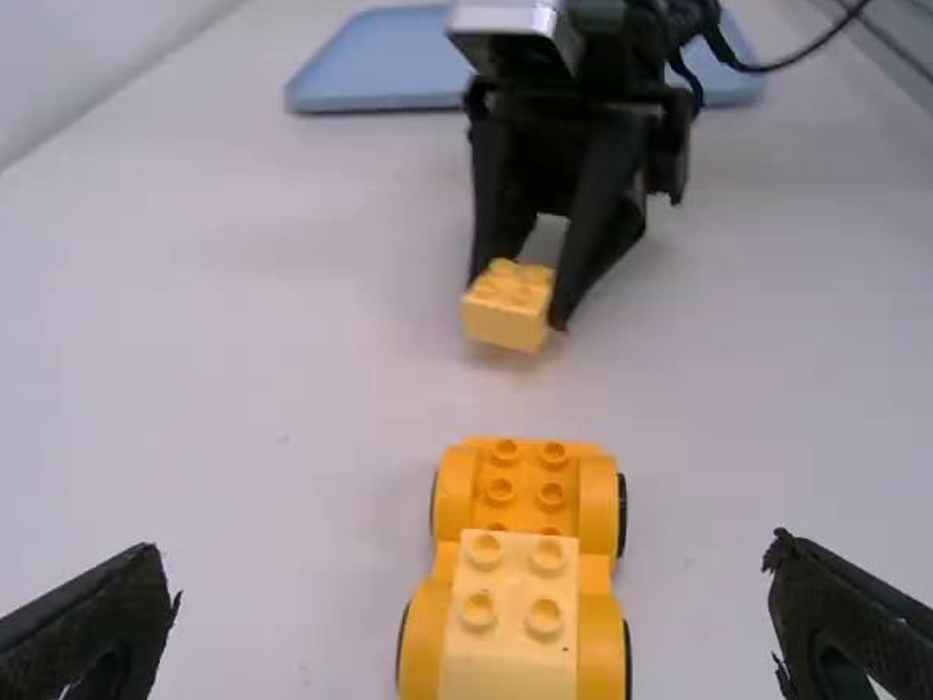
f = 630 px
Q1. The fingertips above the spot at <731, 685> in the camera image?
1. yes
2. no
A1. 1.

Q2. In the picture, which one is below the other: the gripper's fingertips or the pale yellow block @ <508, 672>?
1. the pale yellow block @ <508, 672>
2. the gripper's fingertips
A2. 1.

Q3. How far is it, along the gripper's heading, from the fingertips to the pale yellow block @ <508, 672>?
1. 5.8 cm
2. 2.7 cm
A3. 2.

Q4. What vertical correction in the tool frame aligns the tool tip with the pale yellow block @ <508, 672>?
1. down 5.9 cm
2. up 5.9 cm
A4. 1.

